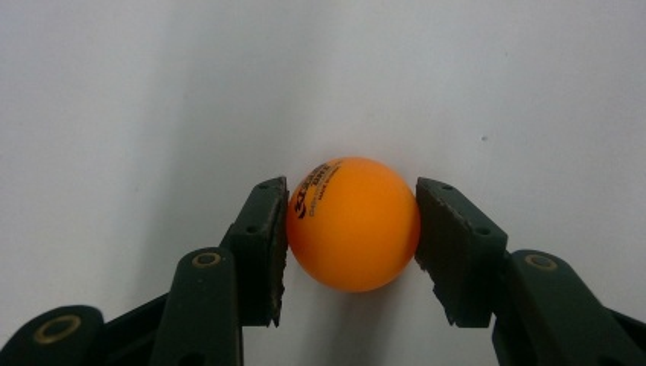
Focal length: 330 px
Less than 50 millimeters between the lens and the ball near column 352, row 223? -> no
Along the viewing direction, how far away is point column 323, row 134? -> Roughly 129 millimeters.
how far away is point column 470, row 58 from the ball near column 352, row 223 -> Just about 87 millimeters.
